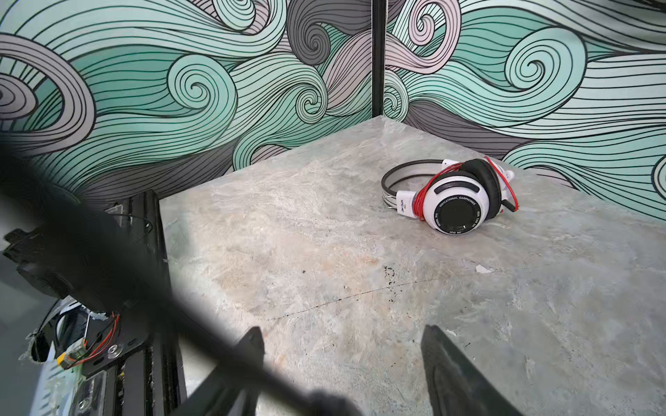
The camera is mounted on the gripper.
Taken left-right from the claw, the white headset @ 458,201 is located 179 millimetres to the right.
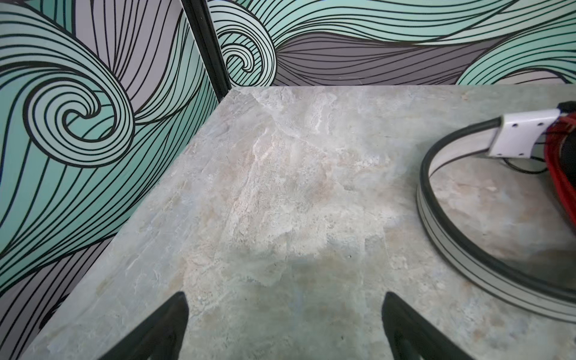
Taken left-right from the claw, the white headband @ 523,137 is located 226 millimetres to the right.
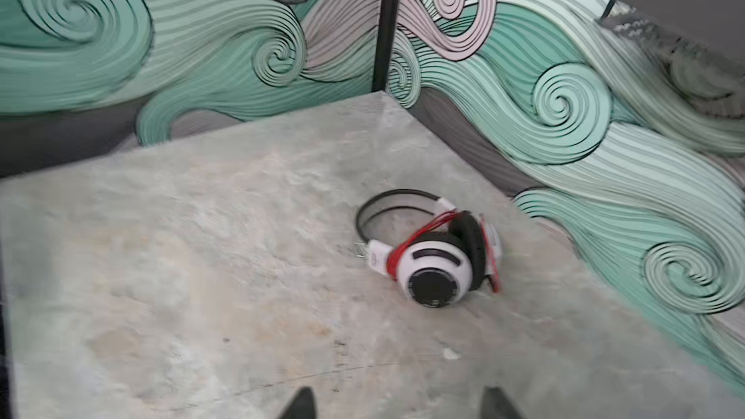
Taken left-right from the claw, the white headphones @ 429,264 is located 44 millimetres to the right.
